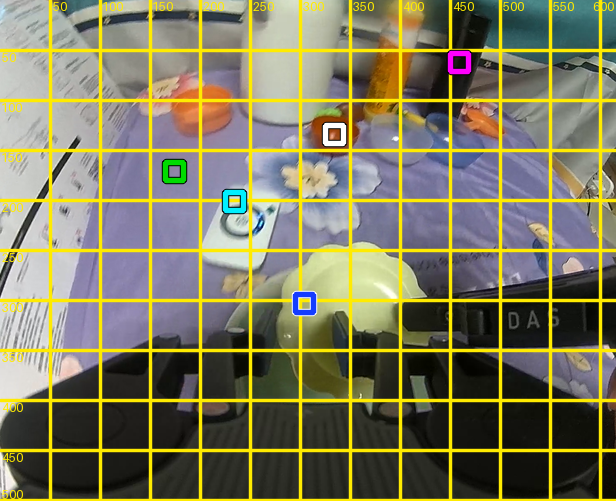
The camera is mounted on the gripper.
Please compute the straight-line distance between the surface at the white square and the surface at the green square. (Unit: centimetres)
They're about 21.9 centimetres apart.
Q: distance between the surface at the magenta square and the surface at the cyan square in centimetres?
That's roughly 42.0 centimetres.
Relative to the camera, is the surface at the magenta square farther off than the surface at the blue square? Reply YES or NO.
YES
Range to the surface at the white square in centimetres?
The surface at the white square sits about 40.7 centimetres away.
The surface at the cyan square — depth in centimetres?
Around 31.3 centimetres.
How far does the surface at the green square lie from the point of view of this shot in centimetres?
Roughly 35.5 centimetres.
